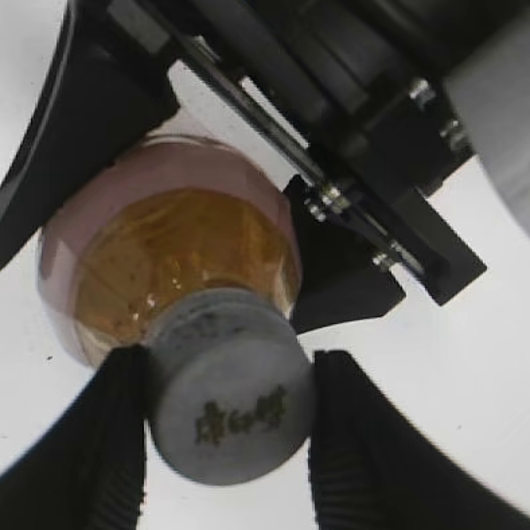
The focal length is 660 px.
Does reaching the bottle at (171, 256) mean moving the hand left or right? Left.
